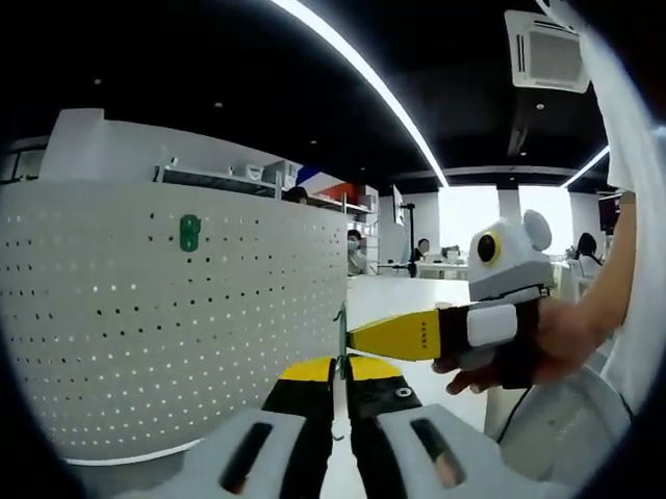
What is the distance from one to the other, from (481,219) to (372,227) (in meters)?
2.867

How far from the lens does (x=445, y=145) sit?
3.315 meters

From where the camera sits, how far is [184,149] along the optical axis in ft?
6.541

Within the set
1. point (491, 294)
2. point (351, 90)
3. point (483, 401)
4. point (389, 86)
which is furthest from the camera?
point (351, 90)

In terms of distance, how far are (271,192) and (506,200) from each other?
5523mm

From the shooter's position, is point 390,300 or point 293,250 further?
point 390,300

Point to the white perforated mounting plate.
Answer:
[155, 342]

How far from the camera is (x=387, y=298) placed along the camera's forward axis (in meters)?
1.201

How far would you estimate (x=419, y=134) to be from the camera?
8.408ft

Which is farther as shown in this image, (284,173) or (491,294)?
(284,173)

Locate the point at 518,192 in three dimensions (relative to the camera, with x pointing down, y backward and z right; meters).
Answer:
(-1.598, -4.110, 4.774)

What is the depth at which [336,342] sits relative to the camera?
481 mm

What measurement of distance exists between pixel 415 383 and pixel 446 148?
4.249 meters

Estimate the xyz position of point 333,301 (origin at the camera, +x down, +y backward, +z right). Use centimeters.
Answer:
(10.4, -46.7, -0.6)

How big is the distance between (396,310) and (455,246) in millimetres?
3535

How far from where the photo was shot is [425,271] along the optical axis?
378.3 cm

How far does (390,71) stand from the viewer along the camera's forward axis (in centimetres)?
172.8

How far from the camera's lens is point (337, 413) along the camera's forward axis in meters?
0.320
